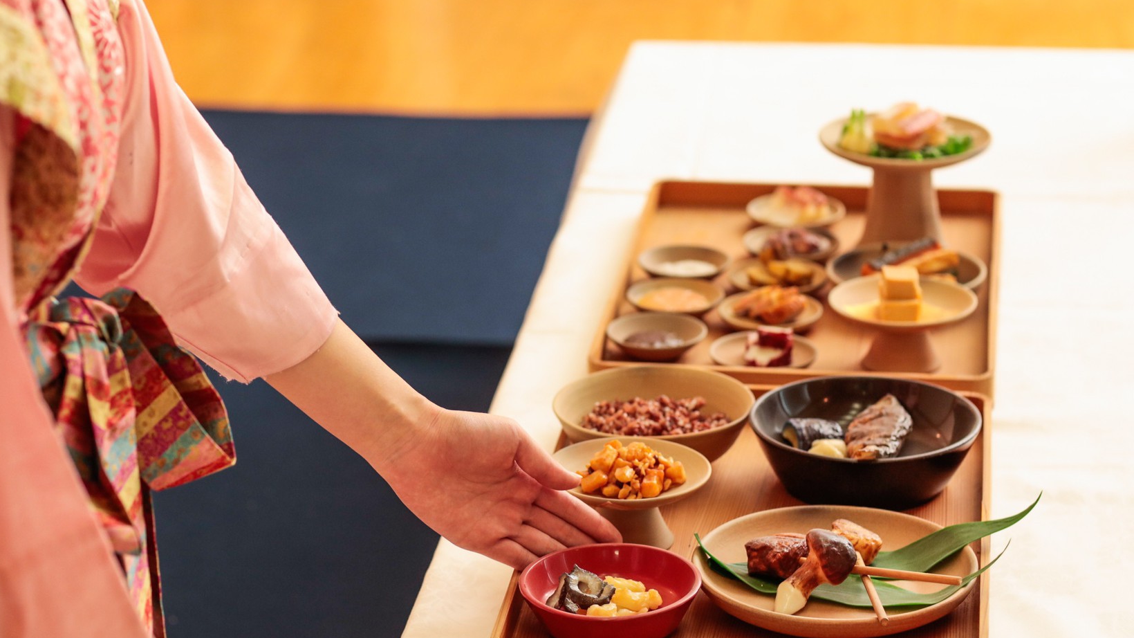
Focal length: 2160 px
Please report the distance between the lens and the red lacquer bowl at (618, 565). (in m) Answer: 1.52
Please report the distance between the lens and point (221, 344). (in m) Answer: 1.42
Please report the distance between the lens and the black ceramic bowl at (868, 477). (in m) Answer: 1.59
